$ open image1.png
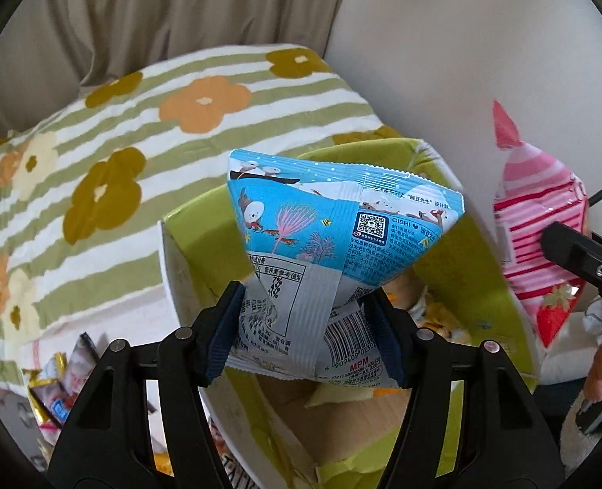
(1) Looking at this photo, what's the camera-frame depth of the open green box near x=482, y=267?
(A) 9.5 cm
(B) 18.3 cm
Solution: (B)
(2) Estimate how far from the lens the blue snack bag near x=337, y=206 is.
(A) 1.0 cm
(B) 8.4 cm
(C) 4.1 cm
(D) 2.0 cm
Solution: (B)
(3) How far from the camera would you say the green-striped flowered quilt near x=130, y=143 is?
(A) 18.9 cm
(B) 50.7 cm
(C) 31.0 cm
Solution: (B)
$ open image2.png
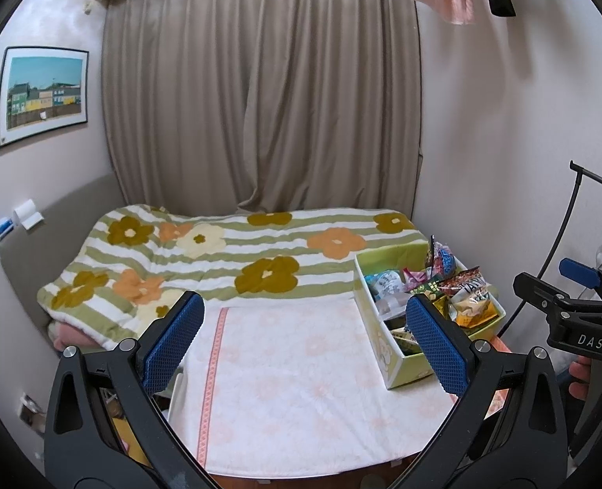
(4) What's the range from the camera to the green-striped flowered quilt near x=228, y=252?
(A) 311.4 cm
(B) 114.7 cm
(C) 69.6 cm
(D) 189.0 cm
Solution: (B)
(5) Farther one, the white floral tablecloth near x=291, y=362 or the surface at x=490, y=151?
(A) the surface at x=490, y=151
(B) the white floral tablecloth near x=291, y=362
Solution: (A)
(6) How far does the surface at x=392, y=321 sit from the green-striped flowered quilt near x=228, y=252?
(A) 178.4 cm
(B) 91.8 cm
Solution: (B)
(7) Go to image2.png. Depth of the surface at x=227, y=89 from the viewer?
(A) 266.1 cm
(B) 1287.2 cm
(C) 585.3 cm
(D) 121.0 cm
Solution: (D)
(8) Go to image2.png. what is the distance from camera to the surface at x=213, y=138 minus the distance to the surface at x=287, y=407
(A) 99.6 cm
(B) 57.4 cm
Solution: (A)
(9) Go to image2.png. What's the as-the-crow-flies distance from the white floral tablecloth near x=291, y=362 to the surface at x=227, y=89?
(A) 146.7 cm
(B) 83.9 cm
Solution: (A)
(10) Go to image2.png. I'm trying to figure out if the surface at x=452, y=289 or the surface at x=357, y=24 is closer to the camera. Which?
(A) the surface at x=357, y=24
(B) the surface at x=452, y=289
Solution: (B)
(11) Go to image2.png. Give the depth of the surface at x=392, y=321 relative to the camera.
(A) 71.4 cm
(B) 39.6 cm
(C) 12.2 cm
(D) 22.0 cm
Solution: (B)
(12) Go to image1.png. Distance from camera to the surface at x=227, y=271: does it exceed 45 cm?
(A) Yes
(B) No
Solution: (B)
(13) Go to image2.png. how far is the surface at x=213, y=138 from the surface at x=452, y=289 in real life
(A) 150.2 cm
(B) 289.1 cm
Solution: (A)
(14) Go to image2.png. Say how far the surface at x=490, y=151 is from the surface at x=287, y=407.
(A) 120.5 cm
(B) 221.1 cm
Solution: (A)
